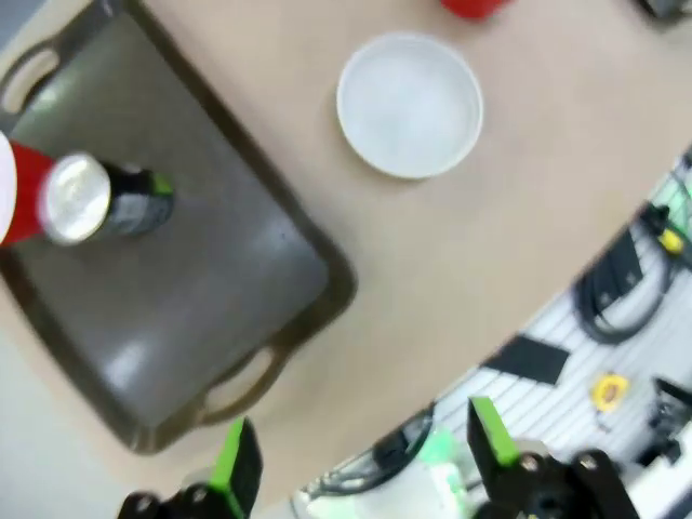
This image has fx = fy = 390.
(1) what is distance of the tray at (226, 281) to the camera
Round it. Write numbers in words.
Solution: Thirty-two centimetres.
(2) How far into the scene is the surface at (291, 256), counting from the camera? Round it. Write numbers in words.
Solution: Thirty-two centimetres.
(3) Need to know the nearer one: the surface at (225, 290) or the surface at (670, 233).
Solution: The surface at (225, 290).
